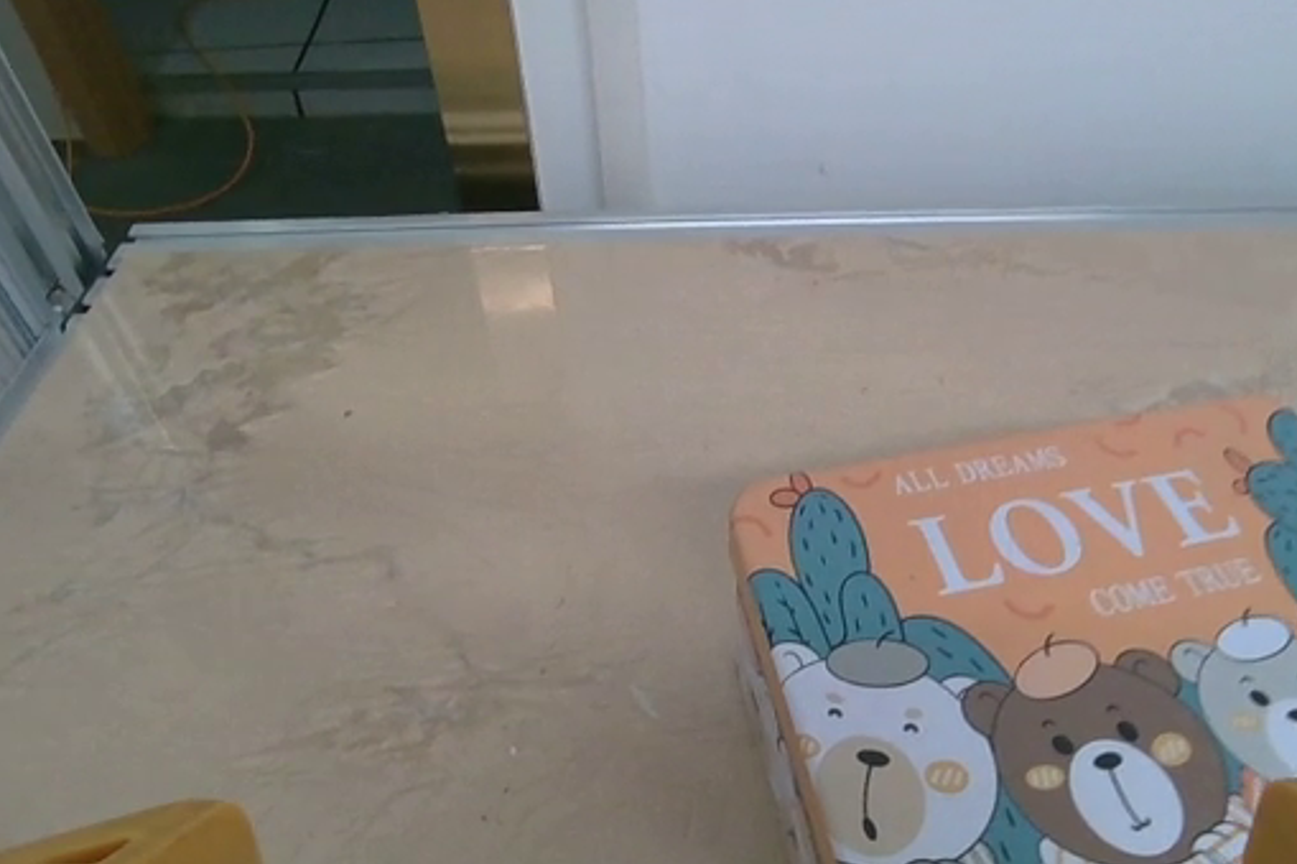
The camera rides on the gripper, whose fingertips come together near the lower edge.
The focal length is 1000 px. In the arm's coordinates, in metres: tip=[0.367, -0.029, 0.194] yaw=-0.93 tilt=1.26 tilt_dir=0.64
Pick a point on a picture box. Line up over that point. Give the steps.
Picture box: at (1076, 630)
Going straight down, the gripper lands: below the image
Error right in the image ≈ 0.079 m
Error up in the image ≈ 0.104 m
Image right, in the arm's axes = (cos(yaw), sin(yaw)) = (cos(-0.93), sin(-0.93)) = (0.598, -0.802)
Image up, in the arm's axes = (-sin(yaw), cos(yaw)) = (0.802, 0.598)
Move = error right × image right + error up × image up = 0.079 × (0.598, -0.802) + 0.104 × (0.802, 0.598) = (0.131, -0.001) m
New position = tip + move = (0.367, -0.029) + (0.131, -0.001) = (0.498, -0.030) m
Length of the move = √(0.131² + (-0.001)²) = 0.131 m
Lined up to begin with (within 0.02 m)? 0.131 ≥ 0.02, so no
